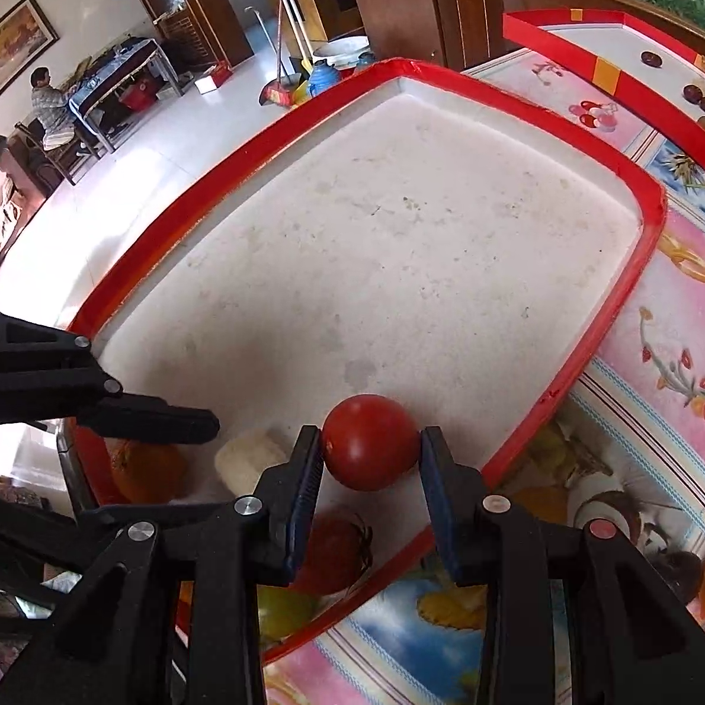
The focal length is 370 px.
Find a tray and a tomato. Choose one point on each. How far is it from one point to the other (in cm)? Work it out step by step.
Tray: pixel (422, 238), depth ≈ 16.9 cm
Tomato: pixel (369, 436), depth ≈ 10.5 cm
Offset in the image plane ≈ 8.2 cm
Depth offset = 16.9 - 10.5 = 6.4 cm
Straight-line distance = √(offset in the image plane² + depth offset²) = √(8.2² + 6.4²) = 10.4 cm
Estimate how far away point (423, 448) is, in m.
0.110
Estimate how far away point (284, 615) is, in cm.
10.0
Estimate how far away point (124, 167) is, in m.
2.047
